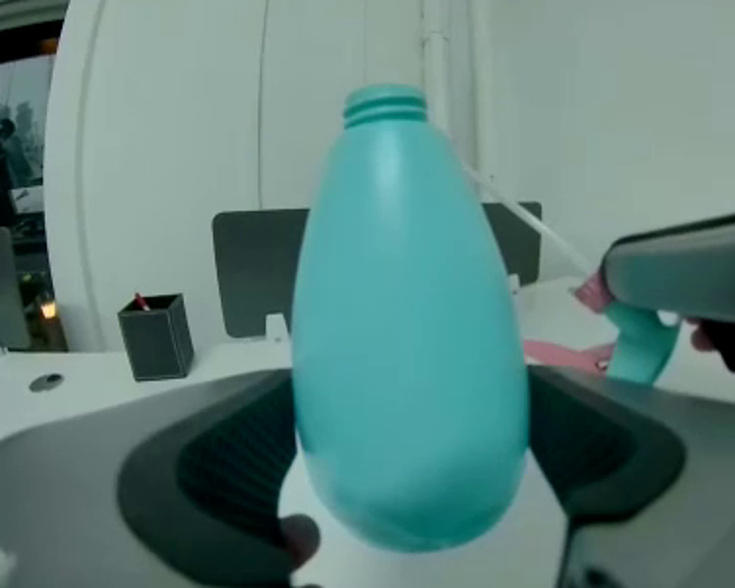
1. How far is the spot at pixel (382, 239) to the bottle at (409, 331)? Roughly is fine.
2 centimeters or so.
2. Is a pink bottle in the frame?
Nope
